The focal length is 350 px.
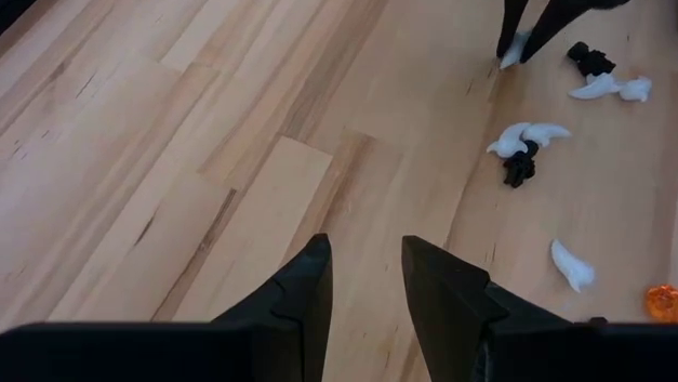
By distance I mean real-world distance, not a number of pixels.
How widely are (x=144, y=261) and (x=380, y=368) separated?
162 mm

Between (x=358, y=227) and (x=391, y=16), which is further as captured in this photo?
(x=391, y=16)

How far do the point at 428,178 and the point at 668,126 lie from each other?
0.630 feet

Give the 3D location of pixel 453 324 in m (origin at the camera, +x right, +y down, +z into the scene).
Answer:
(0.024, 0.027, 0.071)

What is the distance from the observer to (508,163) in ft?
0.803

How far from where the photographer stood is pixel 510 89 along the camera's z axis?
0.895ft

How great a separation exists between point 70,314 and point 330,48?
0.851 ft

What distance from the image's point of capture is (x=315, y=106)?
267mm

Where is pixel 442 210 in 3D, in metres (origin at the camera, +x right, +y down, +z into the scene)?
(0.071, 0.013, 0.237)

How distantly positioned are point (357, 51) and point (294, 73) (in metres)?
0.055

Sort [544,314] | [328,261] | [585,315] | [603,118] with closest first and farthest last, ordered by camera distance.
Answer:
1. [544,314]
2. [328,261]
3. [585,315]
4. [603,118]

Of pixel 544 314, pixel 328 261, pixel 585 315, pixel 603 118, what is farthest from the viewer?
pixel 603 118

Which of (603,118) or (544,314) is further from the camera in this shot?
(603,118)

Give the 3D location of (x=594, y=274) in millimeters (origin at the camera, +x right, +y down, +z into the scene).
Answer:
(161, 53, 217)

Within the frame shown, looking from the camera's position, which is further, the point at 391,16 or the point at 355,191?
the point at 391,16

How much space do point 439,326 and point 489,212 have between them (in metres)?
0.178

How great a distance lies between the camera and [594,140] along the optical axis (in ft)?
0.842

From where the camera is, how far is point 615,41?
290 mm

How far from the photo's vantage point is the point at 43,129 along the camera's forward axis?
260 millimetres

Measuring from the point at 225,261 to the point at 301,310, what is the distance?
0.585 feet

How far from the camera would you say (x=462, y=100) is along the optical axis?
0.269 metres

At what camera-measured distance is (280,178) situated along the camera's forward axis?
0.808 ft

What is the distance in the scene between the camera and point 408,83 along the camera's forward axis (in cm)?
27.5
